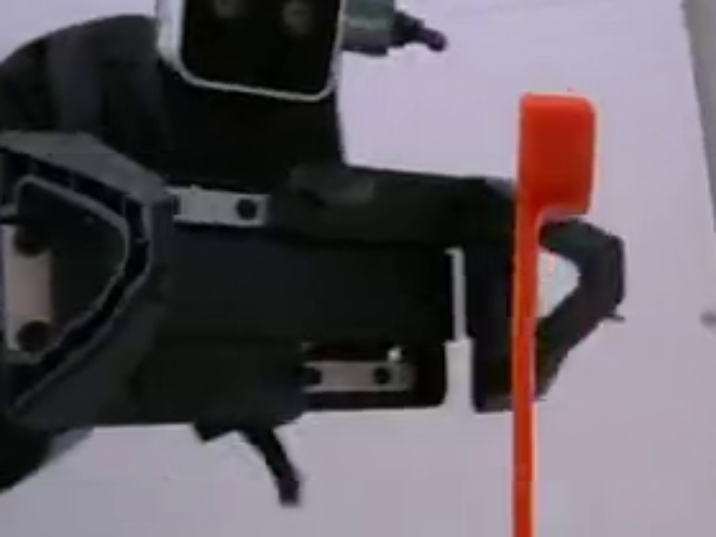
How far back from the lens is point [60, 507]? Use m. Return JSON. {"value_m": 0.851}
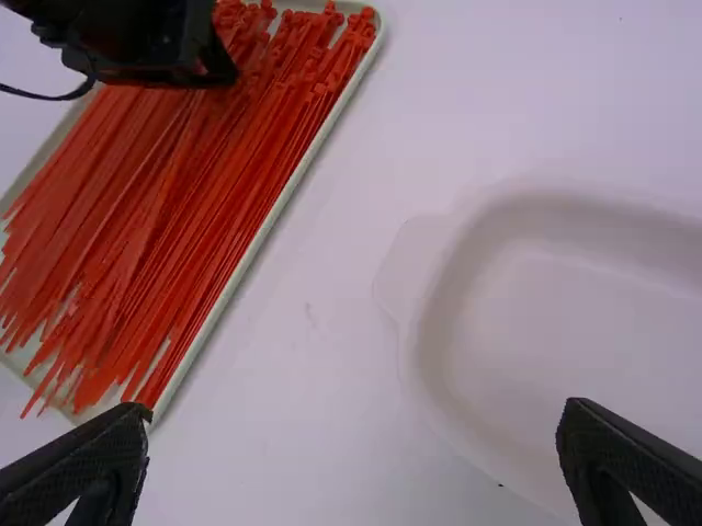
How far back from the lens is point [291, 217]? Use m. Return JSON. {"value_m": 0.301}
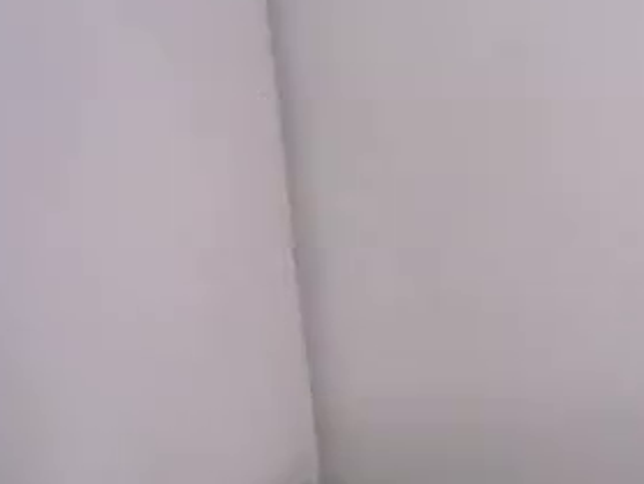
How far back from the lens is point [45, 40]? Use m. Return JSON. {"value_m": 0.611}
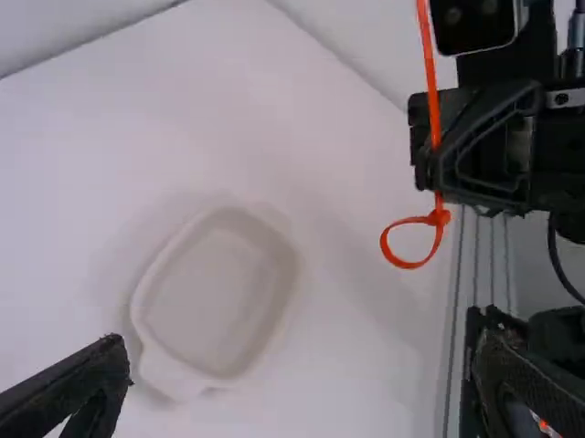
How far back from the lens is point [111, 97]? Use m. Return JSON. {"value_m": 0.474}
